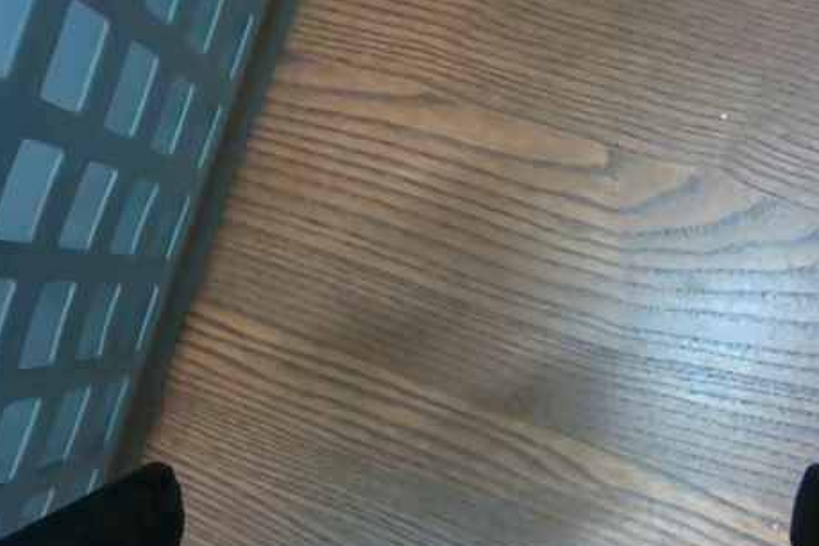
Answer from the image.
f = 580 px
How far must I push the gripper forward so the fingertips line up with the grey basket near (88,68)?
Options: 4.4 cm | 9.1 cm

9.1 cm

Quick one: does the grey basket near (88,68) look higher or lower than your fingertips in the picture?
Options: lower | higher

higher

